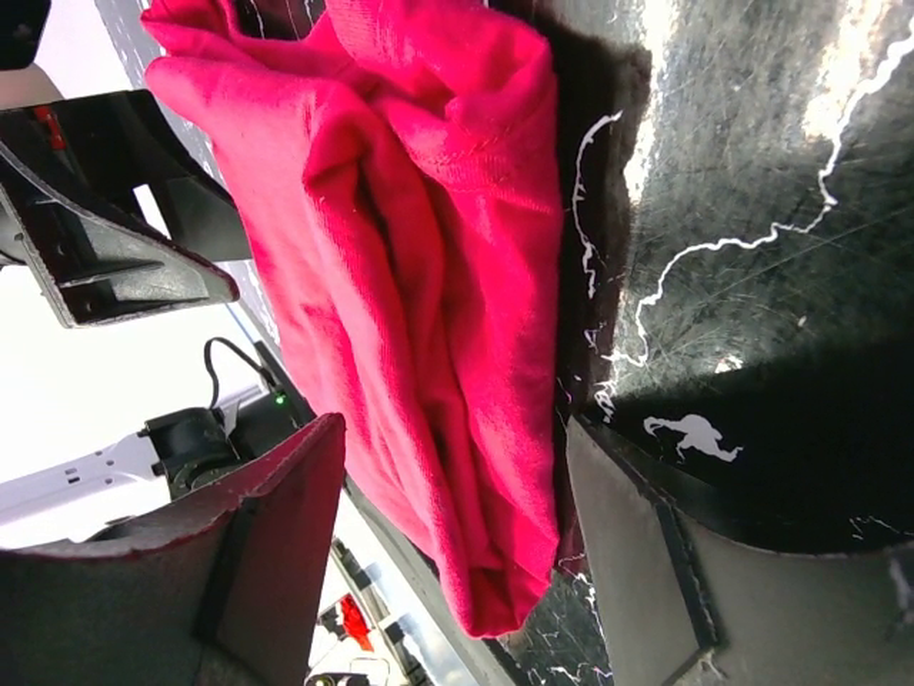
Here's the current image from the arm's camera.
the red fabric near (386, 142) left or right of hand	Left
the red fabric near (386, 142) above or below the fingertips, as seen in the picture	Above
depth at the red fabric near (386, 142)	11.7 cm
